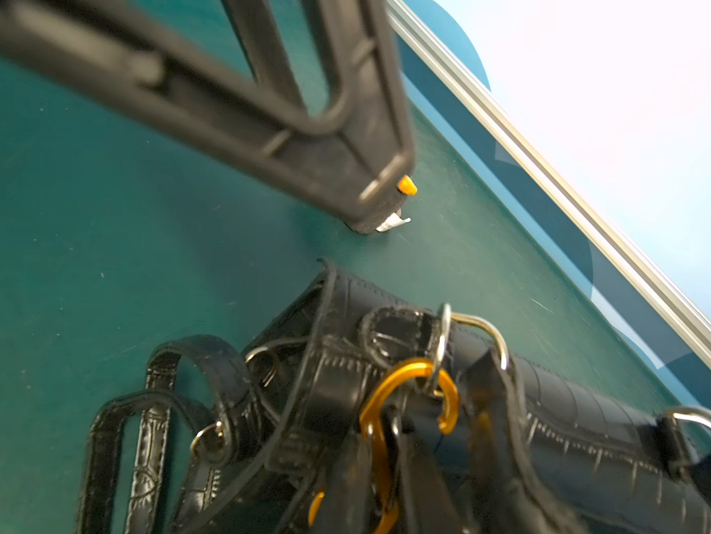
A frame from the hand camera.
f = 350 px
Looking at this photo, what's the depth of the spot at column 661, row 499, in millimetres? approx. 125 millimetres
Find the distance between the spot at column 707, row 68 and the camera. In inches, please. approx. 14.9 inches
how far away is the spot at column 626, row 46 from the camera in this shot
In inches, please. approx. 16.5 inches
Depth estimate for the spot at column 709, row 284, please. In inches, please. approx. 16.6 inches
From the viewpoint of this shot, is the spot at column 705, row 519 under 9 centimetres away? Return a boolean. false
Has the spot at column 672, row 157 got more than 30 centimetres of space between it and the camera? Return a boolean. true
